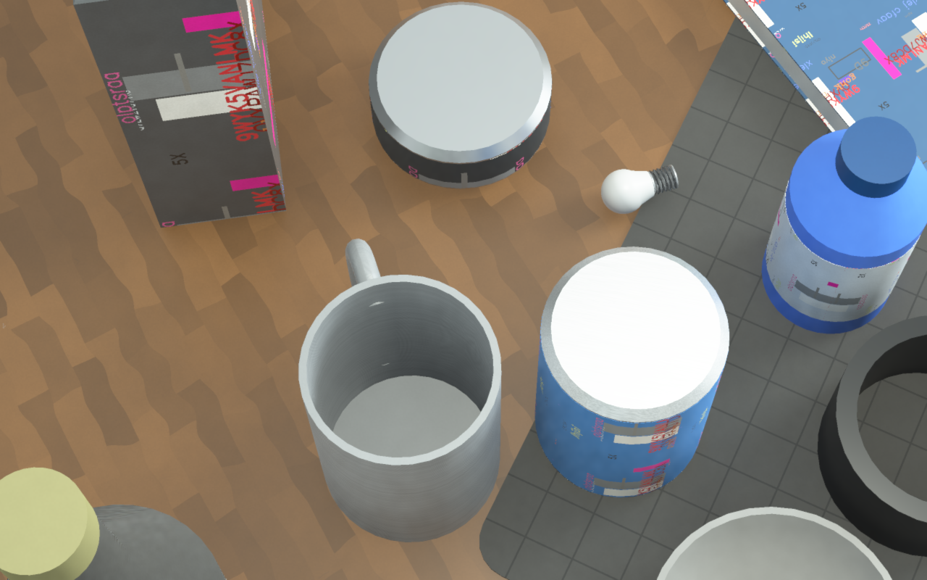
What's the depth of the bulb seen at (636, 188) in this frame?
(A) 398 mm
(B) 847 mm
(C) 1804 mm
(D) 3842 mm
(B) 847 mm
I'm wondering how far the can seen at (628, 370) is from point (110, 122).
(A) 2722 mm
(B) 1319 mm
(C) 639 mm
(D) 310 mm
(D) 310 mm
Depth estimate for the can seen at (628, 370), please.
(A) 716 mm
(B) 356 mm
(A) 716 mm
For this image, determine the depth of the bottle seen at (846, 226).
(A) 1838 mm
(B) 1176 mm
(C) 482 mm
(D) 753 mm
(D) 753 mm
farther from camera: point (83, 50) than point (371, 254)?
(A) Yes
(B) No
(A) Yes
Say the depth of point (836, 304).
(A) 1740 mm
(B) 807 mm
(B) 807 mm
